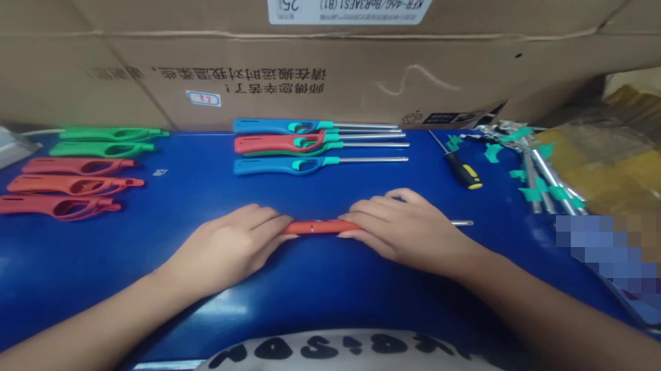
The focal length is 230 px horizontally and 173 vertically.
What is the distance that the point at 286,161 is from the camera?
33.3 centimetres

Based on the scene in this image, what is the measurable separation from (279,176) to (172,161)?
0.167 m

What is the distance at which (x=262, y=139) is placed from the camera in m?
0.323

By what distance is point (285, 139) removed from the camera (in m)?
0.330

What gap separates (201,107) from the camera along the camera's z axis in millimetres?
309

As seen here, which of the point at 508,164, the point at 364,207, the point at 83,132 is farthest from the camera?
the point at 508,164

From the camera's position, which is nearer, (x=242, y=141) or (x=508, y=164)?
(x=242, y=141)

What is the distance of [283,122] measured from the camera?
34.7 centimetres

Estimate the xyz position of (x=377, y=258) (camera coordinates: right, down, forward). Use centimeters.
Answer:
(5.0, 10.8, 26.0)

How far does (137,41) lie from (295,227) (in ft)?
1.007

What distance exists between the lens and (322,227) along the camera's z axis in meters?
0.253

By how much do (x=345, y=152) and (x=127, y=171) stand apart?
0.328m

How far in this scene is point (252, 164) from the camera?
1.036 ft

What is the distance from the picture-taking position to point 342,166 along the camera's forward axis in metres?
0.353

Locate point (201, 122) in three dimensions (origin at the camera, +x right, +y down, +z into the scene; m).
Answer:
(-0.207, -0.133, 0.336)

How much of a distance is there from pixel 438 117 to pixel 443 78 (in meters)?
0.098

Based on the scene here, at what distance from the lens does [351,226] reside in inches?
10.13

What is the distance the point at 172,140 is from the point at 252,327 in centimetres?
36.5

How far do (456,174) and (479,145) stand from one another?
0.333ft

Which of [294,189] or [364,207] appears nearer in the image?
[364,207]

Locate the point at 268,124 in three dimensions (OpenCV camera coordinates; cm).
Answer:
(-9.6, -12.3, 33.8)

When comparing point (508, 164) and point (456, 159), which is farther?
point (508, 164)

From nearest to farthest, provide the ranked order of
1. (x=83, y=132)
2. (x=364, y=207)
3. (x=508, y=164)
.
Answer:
(x=364, y=207) → (x=83, y=132) → (x=508, y=164)
